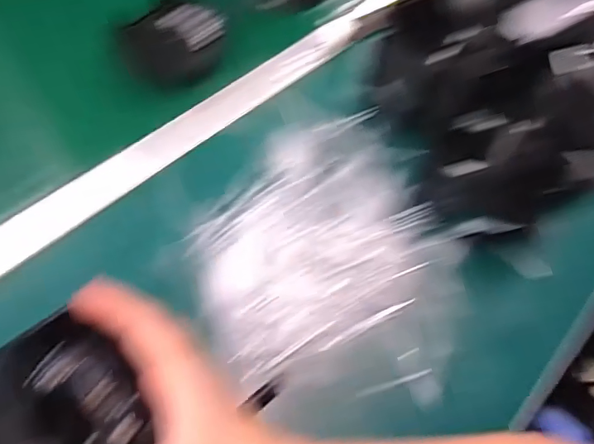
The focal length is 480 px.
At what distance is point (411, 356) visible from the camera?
1.164 ft

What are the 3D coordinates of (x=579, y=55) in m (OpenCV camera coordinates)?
(0.297, -0.175, 0.504)

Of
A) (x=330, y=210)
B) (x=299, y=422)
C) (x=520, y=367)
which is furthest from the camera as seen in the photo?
(x=330, y=210)

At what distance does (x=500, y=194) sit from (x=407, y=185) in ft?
0.262

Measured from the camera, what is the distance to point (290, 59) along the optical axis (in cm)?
50.5

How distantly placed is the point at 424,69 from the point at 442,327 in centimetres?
24.3

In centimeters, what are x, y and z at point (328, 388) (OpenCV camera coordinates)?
(2.2, 11.8, 34.0)

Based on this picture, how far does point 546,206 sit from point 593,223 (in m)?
0.043

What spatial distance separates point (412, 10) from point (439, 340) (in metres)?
0.312

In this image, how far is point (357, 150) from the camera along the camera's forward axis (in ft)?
1.475

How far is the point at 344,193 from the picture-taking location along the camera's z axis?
431 millimetres

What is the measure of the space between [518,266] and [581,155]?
0.131 meters

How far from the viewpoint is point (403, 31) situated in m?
0.466

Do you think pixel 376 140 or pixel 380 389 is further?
pixel 376 140

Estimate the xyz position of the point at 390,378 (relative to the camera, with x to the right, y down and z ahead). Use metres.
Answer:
(0.068, 0.113, 0.346)

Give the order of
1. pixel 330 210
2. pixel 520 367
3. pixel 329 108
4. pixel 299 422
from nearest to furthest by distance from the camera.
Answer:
1. pixel 299 422
2. pixel 520 367
3. pixel 330 210
4. pixel 329 108

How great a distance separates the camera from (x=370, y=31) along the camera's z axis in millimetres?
478

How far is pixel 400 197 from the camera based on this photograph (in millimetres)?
425

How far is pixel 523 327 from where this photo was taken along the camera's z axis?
37.3 cm

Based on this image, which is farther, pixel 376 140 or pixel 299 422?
pixel 376 140

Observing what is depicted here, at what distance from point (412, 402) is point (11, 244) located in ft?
1.165

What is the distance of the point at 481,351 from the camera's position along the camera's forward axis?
0.362m

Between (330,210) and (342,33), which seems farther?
(342,33)
